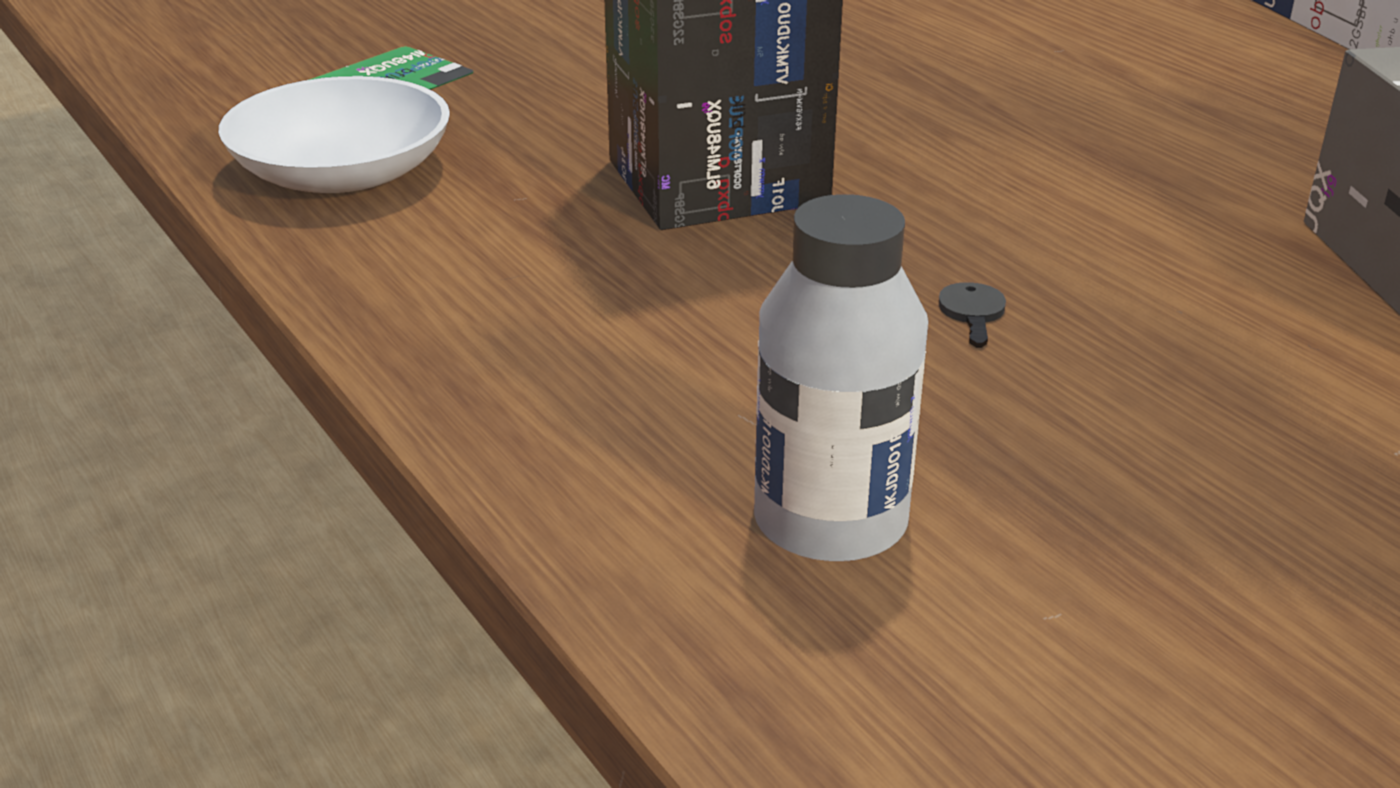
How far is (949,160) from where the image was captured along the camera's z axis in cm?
68.2

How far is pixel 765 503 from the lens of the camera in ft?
1.486

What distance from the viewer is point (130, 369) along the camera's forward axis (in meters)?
1.795

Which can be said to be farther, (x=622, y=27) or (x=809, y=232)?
(x=622, y=27)

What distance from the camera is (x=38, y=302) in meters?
1.926

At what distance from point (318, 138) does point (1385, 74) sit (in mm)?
444

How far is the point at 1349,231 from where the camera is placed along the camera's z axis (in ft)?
1.961

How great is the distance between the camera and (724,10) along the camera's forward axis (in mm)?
582

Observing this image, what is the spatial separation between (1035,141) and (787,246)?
0.157 metres

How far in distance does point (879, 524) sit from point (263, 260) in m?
0.289

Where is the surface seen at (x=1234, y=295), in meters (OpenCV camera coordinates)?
(0.204, -0.038, 0.581)

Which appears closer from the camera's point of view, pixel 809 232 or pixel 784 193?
pixel 809 232

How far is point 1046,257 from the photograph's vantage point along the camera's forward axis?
0.606 metres

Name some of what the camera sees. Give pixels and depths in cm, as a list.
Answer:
- bottle (839,384): 41.5 cm
- bowl (335,132): 69.3 cm

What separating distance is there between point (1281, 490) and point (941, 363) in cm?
12.2

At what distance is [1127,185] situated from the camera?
66.1 centimetres

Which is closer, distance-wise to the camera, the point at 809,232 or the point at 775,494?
the point at 809,232

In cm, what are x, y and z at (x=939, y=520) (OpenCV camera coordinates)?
(7.3, 3.9, 46.5)
